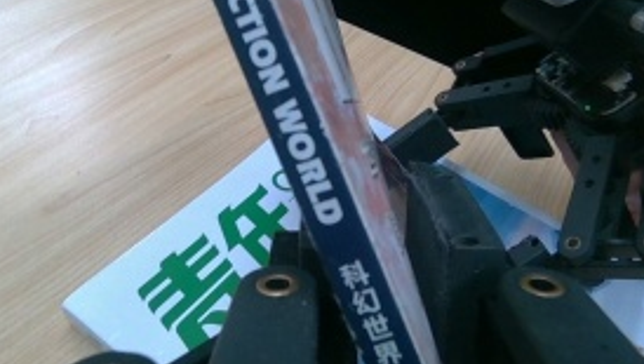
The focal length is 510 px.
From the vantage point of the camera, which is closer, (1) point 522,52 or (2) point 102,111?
(1) point 522,52

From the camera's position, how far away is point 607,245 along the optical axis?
162mm

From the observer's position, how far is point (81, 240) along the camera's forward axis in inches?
9.45

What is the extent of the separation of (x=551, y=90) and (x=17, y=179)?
25.8 cm

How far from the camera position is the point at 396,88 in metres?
0.368

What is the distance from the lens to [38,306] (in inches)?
8.44

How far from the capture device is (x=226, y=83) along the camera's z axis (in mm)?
342

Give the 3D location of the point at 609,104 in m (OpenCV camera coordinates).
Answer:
(0.103, -0.028, 0.180)

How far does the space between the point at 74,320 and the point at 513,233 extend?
0.208 m

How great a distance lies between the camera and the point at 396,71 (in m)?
0.383

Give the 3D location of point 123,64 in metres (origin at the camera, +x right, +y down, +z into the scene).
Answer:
(-0.133, -0.079, 0.340)

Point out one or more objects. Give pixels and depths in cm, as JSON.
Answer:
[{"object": "flat magazine", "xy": [203, 271], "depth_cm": 21.6}]

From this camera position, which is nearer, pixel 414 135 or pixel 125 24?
pixel 414 135

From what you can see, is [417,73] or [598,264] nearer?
[598,264]

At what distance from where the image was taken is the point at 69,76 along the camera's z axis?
0.324 metres

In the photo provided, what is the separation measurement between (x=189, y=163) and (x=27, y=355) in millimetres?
123

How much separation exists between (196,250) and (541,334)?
0.597 ft

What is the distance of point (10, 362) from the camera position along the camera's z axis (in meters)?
0.197
